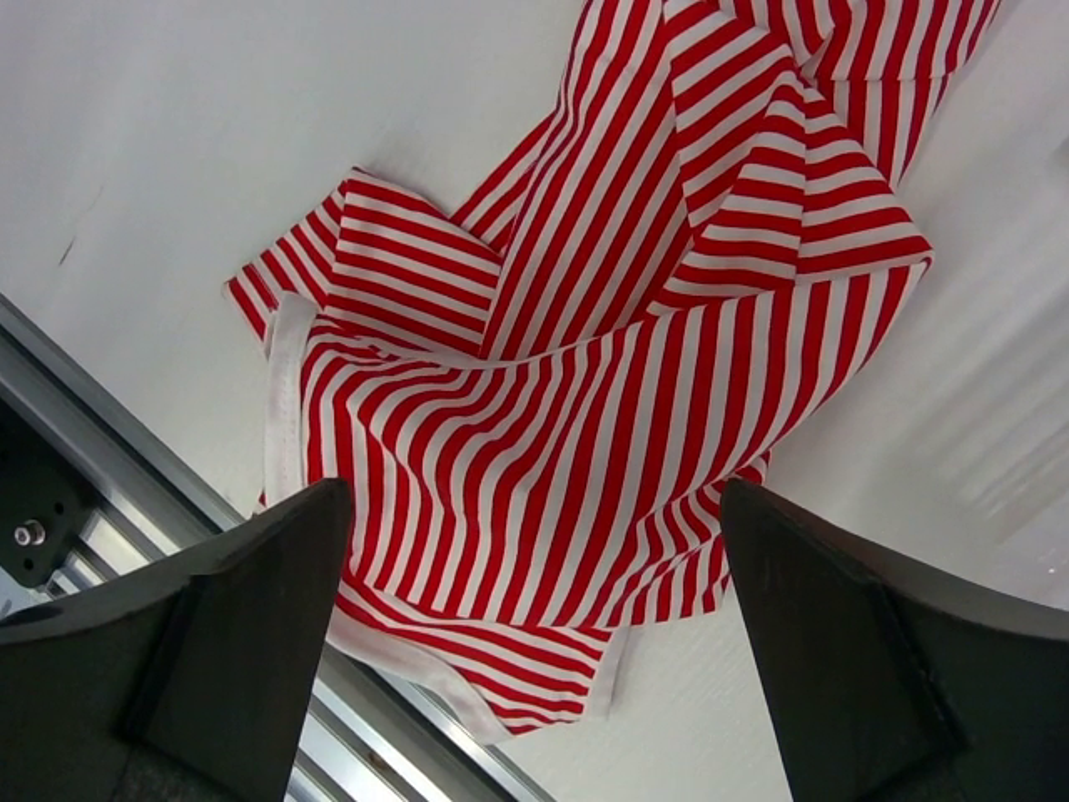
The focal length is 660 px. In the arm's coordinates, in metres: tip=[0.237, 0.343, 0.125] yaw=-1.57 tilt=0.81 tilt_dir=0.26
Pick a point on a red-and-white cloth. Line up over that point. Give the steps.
Red-and-white cloth: pixel (540, 371)
Spot straight below the gripper: (566, 468)
Offset right in the image ≈ -0.017 m
Offset up in the image ≈ 0.025 m
Image right, in the arm's axes = (cos(yaw), sin(yaw)) = (cos(-1.57), sin(-1.57)) = (0.001, -1.000)
Image up, in the arm's axes = (-sin(yaw), cos(yaw)) = (1.000, 0.001)
Move = offset right × image right + offset up × image up = -0.017 × (0.001, -1.000) + 0.025 × (1.000, 0.001) = (0.025, 0.017) m
New position = tip + move = (0.237, 0.343) + (0.025, 0.017) = (0.262, 0.360) m
Distance to move = √(0.025² + 0.017²) = 0.030 m
Lined up before the move (within 0.02 m)? 0.030 ≥ 0.02, so no
